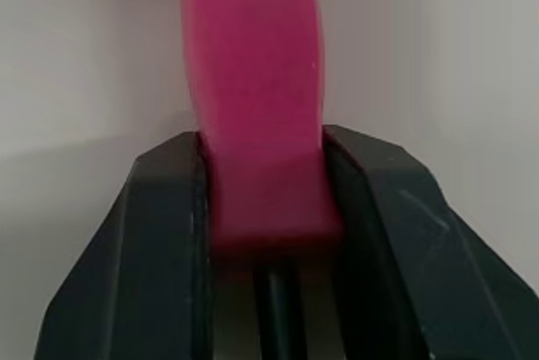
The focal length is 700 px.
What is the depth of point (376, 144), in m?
0.085
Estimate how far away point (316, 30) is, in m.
0.094
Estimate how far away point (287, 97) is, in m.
0.090
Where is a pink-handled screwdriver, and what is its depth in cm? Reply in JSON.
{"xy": [250, 46], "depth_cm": 9.3}
